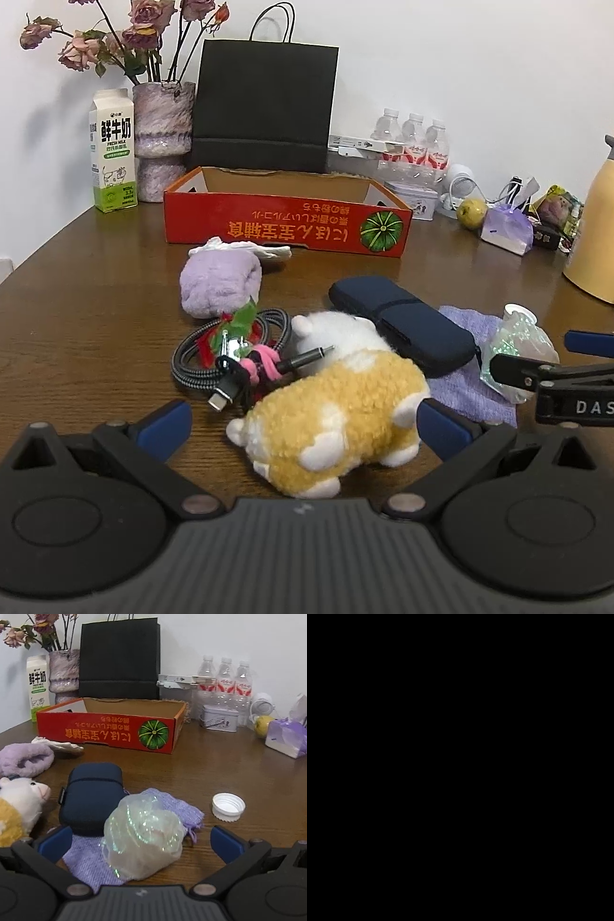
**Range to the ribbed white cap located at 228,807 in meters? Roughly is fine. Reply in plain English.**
Relative to the camera, the ribbed white cap located at 228,807 sits at a depth of 0.24 metres.

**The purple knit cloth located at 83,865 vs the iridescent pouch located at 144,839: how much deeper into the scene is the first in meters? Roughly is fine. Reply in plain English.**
The difference in camera distance, the purple knit cloth located at 83,865 minus the iridescent pouch located at 144,839, is 0.02 metres.

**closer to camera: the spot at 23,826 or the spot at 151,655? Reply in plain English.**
Out of the spot at 23,826 and the spot at 151,655, closest to the camera is the spot at 23,826.

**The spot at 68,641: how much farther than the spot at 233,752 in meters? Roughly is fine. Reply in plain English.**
Subtracting the depth of the spot at 233,752 from that of the spot at 68,641 gives 0.23 metres.

